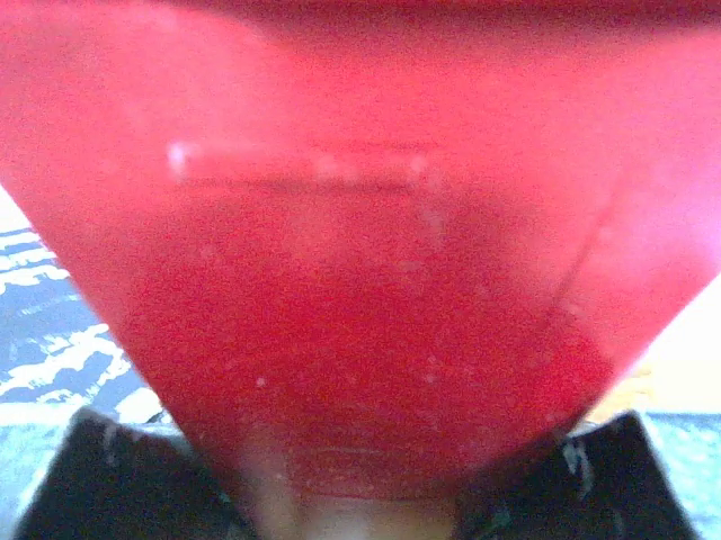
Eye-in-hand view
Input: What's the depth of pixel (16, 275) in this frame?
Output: Roughly 0.49 metres.
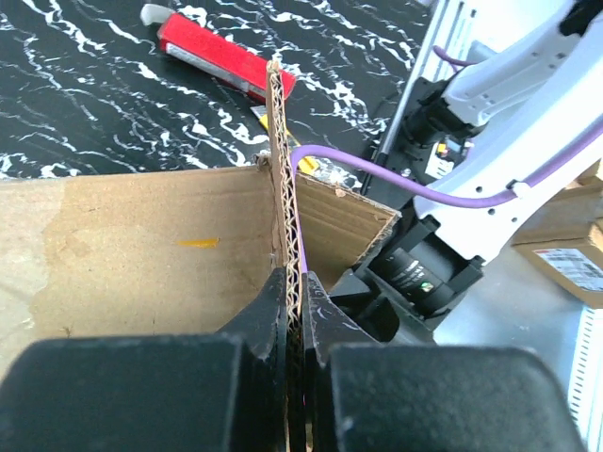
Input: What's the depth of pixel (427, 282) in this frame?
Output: Roughly 0.28 metres.
